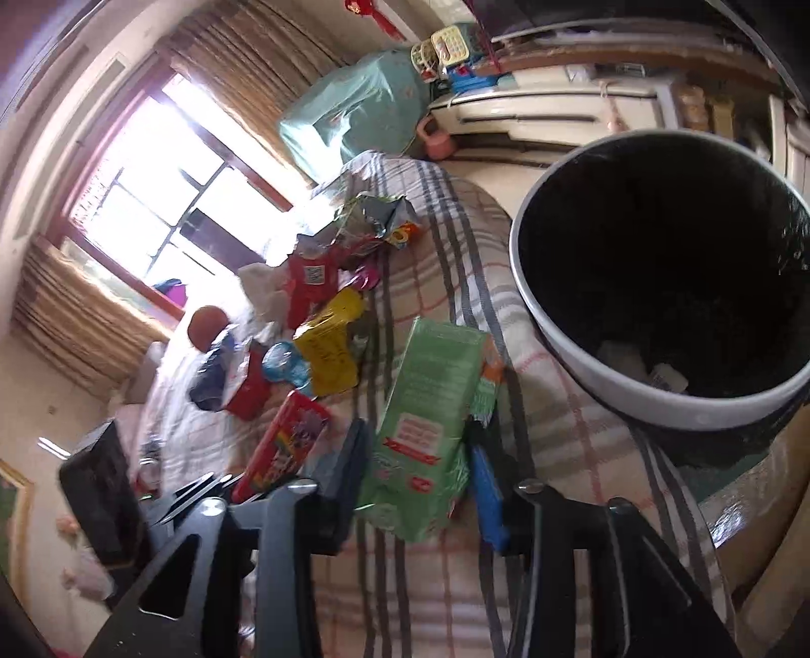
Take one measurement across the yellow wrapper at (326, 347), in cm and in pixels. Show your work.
Real size ≈ 6.9 cm
Endpoints: (322, 395), (330, 300)
Apparent size = √((330 - 322)² + (395 - 300)²) = 95 px
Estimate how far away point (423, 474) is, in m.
0.100
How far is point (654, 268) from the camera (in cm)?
20.3
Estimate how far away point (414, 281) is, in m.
0.227
